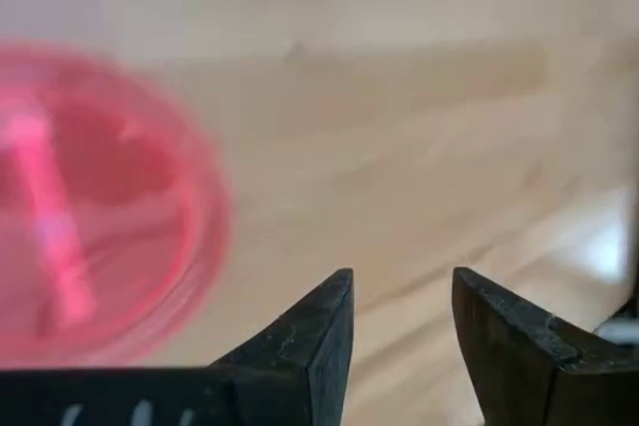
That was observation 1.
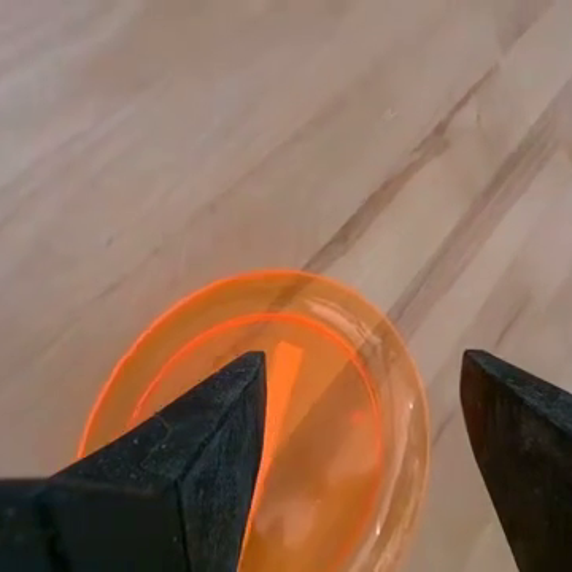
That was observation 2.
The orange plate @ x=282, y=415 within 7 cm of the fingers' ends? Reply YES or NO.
NO

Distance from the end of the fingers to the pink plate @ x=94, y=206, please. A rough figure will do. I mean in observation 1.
16 cm

